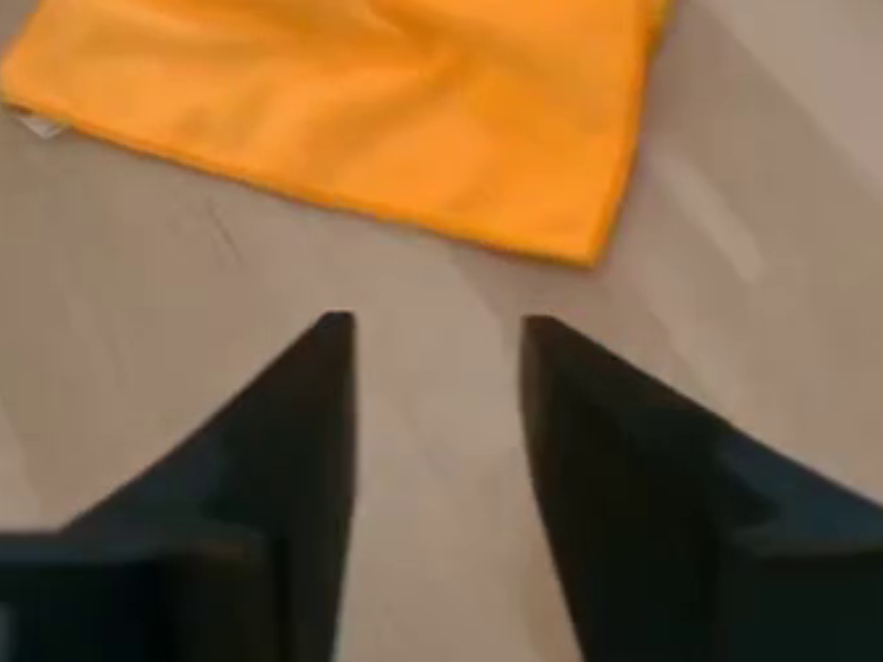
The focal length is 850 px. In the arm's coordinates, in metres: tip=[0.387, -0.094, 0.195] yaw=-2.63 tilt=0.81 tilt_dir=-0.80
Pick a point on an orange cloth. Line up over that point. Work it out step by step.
Orange cloth: pixel (356, 27)
Going straight down, the gripper lands at: (567, 501)
Gap right in the image ≈ -0.068 m
Gap up in the image ≈ 0.189 m
Image right, in the arm's axes = (cos(yaw), sin(yaw)) = (cos(-2.63), sin(-2.63)) = (-0.872, -0.490)
Image up, in the arm's axes = (-sin(yaw), cos(yaw)) = (0.490, -0.872)
Move = gap right × image right + gap up × image up = -0.068 × (-0.872, -0.490) + 0.189 × (0.490, -0.872) = (0.152, -0.131) m
Goal = tip + move = (0.387, -0.094) + (0.152, -0.131) = (0.539, -0.225) m
Distance to move = √(0.152² + (-0.131)²) = 0.201 m
Lined up before moving (within 0.02 m)? 0.201 ≥ 0.02, so no
